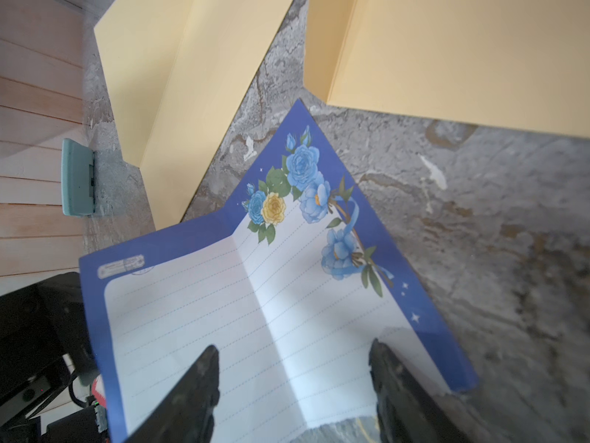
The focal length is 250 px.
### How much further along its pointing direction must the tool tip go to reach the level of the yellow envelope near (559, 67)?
15 millimeters

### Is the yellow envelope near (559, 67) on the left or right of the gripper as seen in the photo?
Right

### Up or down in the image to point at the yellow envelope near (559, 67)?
Up

